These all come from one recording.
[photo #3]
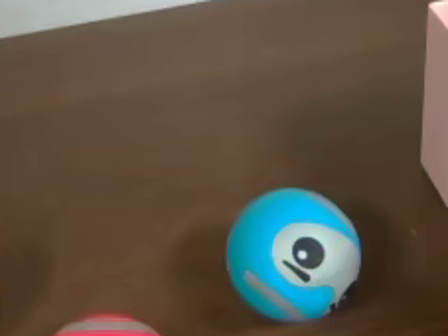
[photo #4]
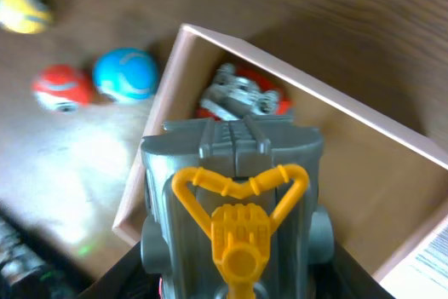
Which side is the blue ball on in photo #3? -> Right.
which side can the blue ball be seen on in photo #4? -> Left.
